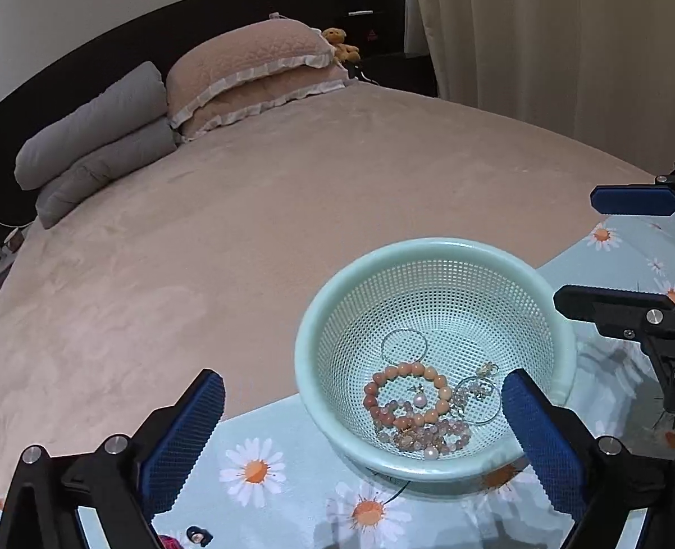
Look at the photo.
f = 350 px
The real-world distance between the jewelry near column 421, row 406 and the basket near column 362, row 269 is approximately 13 cm.
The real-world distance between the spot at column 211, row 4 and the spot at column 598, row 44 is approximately 154 cm.
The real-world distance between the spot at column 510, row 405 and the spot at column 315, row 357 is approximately 18 cm.
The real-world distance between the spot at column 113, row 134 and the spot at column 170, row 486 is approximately 124 cm.
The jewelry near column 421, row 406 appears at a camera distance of 27 cm.
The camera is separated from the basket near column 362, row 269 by 31 cm.
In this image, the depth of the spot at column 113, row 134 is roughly 92 cm.
